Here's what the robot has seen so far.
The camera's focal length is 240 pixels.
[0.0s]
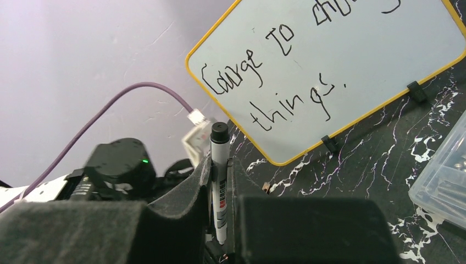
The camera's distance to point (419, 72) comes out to 13.7 inches.
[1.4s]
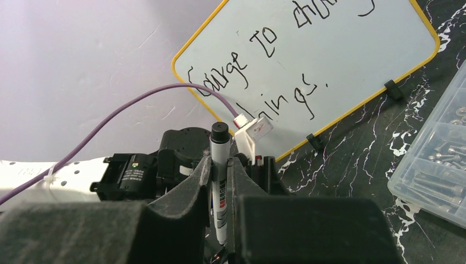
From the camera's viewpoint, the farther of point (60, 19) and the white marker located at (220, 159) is point (60, 19).
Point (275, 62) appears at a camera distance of 15.7 inches.
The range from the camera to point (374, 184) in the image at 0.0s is 13.5 inches.
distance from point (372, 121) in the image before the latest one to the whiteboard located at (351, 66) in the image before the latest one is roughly 4.2 inches
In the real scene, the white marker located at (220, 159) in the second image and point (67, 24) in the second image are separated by 28.3 inches, point to point.
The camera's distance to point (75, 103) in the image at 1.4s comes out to 25.5 inches.
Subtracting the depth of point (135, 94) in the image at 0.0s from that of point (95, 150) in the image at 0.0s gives -17.3 inches.
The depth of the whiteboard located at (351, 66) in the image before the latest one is 14.4 inches.
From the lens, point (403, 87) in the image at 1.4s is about 15.2 inches away.
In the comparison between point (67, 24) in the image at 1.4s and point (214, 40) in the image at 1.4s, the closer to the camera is point (214, 40) in the image at 1.4s.
